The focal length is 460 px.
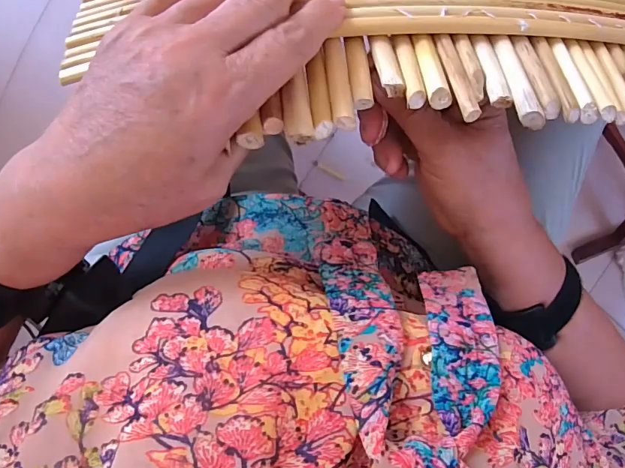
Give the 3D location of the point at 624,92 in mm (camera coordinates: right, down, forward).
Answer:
(151, -67, 176)

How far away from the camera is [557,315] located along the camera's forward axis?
0.841 feet

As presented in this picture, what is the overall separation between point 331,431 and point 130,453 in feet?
0.230

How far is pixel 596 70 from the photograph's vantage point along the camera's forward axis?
18.2 cm

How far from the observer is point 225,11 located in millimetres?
157

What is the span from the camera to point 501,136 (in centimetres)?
21.9

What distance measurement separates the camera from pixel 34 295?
0.193 m

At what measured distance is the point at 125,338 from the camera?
0.550 ft

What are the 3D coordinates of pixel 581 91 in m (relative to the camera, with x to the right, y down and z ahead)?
(0.123, -0.064, 0.177)

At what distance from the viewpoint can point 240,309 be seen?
0.179 meters

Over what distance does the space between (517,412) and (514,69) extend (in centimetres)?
14.8

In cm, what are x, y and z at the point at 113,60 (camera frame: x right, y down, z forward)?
(-7.3, -6.6, 15.3)

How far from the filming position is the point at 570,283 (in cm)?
26.0

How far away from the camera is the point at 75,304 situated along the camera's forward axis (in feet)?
0.614
